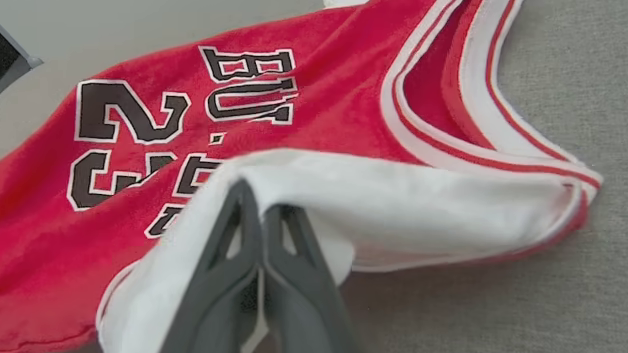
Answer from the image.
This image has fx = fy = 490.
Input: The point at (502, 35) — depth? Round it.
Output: It's about 0.27 metres away.
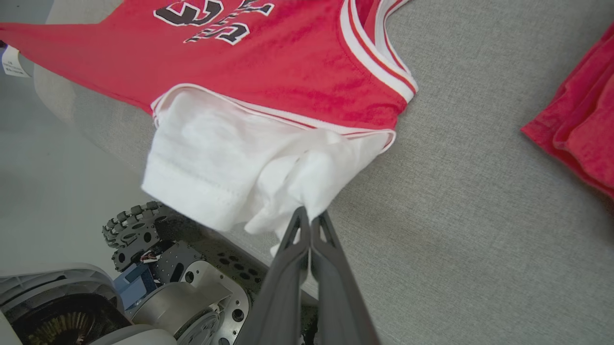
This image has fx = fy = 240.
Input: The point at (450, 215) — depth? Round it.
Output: It's about 0.20 metres away.
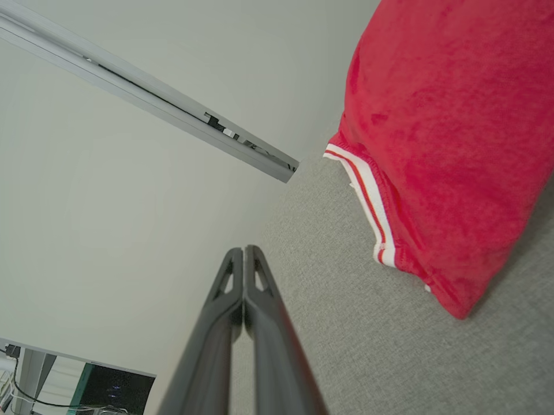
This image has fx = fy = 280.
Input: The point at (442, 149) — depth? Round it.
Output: It's about 0.17 metres away.
